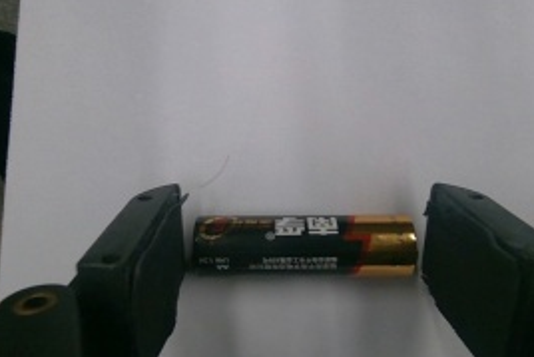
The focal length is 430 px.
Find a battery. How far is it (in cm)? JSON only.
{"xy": [361, 246], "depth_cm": 9.4}
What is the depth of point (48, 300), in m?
0.061
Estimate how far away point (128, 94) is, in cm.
11.5
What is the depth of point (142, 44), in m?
0.118
